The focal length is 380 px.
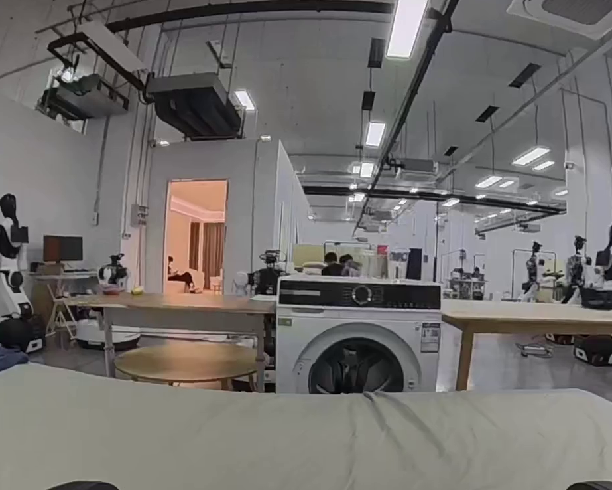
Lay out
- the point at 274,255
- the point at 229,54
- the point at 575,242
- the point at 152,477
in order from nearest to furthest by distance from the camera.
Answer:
the point at 152,477 → the point at 274,255 → the point at 575,242 → the point at 229,54

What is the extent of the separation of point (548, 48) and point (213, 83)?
5.871 m

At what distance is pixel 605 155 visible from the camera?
16.869ft

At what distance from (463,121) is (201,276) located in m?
7.083

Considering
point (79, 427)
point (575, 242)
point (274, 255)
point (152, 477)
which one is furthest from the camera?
point (575, 242)

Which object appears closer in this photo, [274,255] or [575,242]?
[274,255]

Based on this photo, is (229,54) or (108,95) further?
(229,54)

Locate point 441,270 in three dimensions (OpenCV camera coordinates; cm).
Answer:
(281.1, 48.8, 746.5)

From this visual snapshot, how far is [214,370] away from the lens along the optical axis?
1.529 m

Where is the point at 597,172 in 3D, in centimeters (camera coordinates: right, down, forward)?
(493.1, -145.5, 517.1)

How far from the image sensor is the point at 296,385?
1276 millimetres

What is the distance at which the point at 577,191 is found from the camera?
5.453 metres

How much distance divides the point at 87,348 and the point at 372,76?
7354 mm

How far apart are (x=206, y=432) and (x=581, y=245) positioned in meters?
5.435

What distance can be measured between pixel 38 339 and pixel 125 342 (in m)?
0.933

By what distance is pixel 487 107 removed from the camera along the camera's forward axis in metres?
8.232

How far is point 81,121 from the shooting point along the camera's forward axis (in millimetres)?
5793

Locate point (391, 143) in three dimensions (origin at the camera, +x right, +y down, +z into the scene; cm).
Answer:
(172.1, -212.1, 753.3)

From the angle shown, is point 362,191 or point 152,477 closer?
point 152,477

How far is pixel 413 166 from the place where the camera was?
796.2 cm

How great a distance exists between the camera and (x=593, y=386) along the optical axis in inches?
95.52

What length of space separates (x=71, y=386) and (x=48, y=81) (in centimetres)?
616.4

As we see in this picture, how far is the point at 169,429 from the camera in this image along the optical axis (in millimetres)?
624
